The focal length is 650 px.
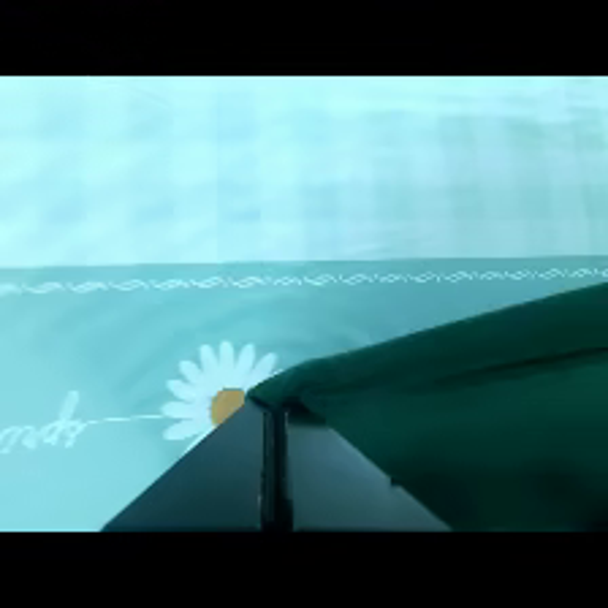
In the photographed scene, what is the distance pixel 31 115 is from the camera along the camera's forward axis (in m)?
0.571

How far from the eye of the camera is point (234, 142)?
24.03 inches

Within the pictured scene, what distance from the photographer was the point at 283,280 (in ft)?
1.941

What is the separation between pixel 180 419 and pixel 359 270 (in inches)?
8.45

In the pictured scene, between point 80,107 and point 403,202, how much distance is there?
1.027 ft

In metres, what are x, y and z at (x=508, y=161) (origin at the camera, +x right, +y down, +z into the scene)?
(0.234, -0.159, 0.677)

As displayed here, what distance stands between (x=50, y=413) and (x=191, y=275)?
164 millimetres

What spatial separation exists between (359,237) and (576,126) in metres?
0.292

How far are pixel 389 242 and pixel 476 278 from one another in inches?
3.72

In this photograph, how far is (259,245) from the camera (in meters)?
0.594

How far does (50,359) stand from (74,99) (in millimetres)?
236

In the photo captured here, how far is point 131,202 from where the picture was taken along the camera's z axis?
0.575m

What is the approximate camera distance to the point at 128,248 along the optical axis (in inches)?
22.25

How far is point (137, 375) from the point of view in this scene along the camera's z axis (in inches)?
21.33

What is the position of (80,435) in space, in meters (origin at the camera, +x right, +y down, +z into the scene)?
(-0.163, 0.097, 0.522)

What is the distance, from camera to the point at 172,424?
0.540m

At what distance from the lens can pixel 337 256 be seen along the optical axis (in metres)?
0.609

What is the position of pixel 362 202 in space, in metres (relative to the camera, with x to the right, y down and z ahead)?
(0.076, -0.108, 0.627)
